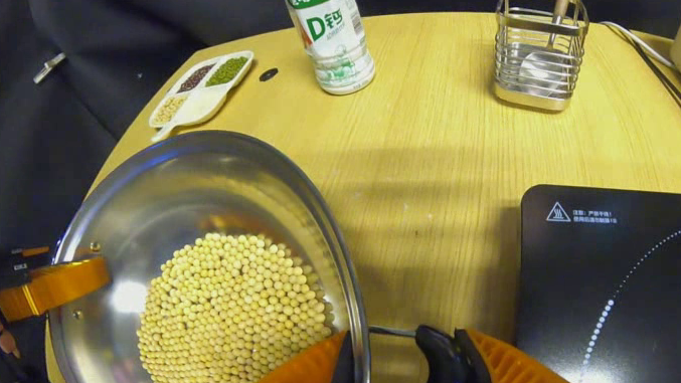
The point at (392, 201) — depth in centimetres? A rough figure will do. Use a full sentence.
As far as I can tell, the point at (392, 201) is 25 centimeters from the camera.
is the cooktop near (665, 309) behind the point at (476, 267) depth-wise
No
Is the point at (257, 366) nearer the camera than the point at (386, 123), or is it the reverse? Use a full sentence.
Comparing the point at (257, 366) with the point at (386, 123), the nearer to the camera is the point at (257, 366).
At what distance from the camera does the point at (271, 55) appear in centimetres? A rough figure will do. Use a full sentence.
From where the picture was taken, the point at (271, 55) is about 47 centimeters away.
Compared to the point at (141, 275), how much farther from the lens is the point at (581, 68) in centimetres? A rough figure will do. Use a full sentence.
From the camera, the point at (581, 68) is more distant than the point at (141, 275) by 4 centimeters.
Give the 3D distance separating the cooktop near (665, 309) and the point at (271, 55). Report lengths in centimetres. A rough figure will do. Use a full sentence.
distance from the cooktop near (665, 309) to the point at (271, 55) is roughly 57 centimeters
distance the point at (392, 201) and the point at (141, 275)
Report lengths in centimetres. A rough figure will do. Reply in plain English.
Straight-line distance, the point at (392, 201) to the point at (141, 275): 23 centimeters.
